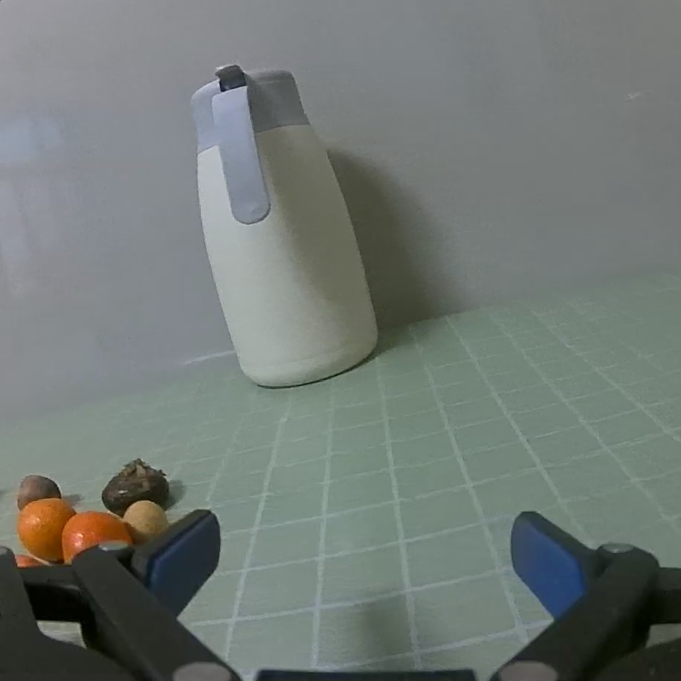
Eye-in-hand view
Operator: right or left: to end up in the horizontal centre of the frame, which way does the reddish-orange fruit near x=89, y=528 move?
Robot: right
Operator: Would the white thermos jug turn out too wide for fingers spreading to 30 cm? Return a boolean.
Robot: false
Operator: Would getting the white thermos jug to the reddish-orange fruit near x=89, y=528 involve moving it closer to the camera or farther from the camera?
Robot: closer
